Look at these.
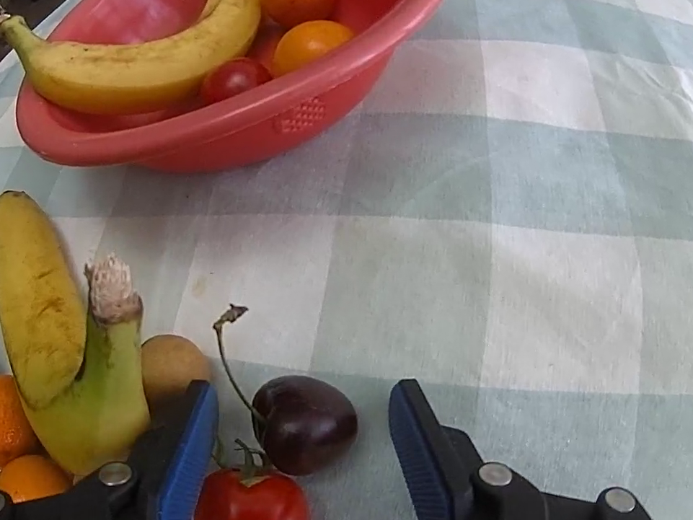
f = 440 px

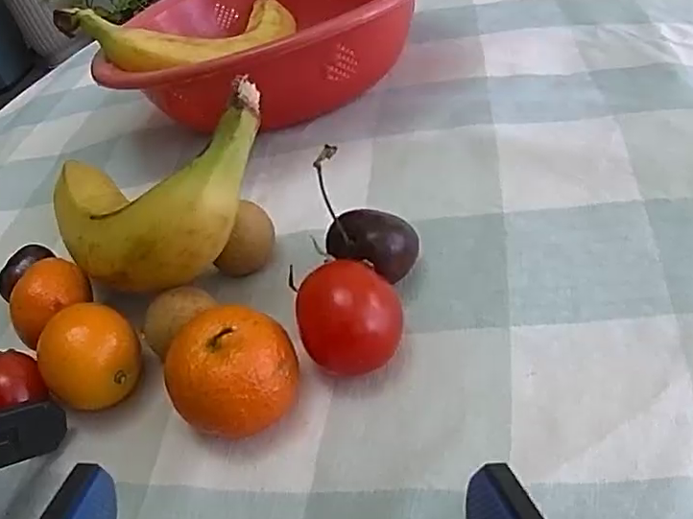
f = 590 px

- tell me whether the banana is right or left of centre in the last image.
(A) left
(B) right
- (A)
